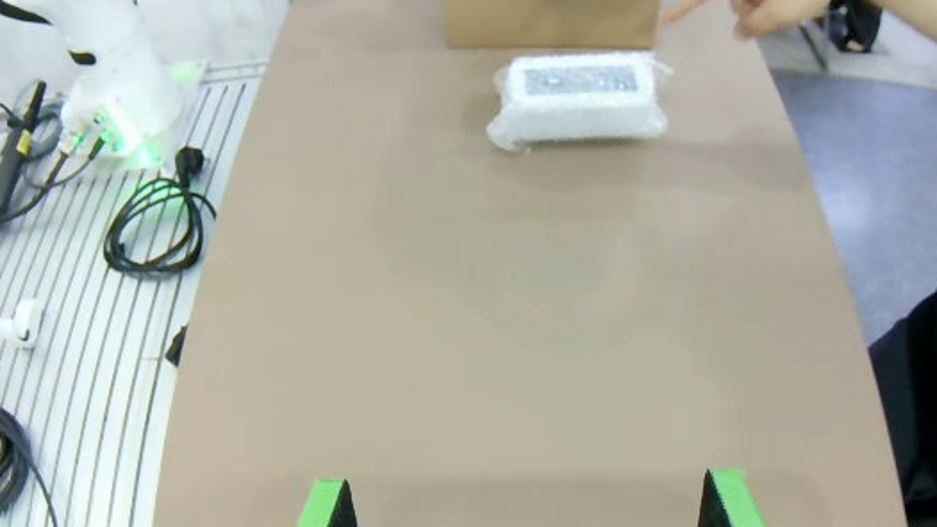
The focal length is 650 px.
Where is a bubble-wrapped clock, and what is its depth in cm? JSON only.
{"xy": [579, 97], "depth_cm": 58.9}
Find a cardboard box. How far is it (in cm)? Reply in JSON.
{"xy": [547, 11], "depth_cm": 66.8}
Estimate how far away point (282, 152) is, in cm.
63.2
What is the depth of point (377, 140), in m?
0.637
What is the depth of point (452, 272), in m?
0.555
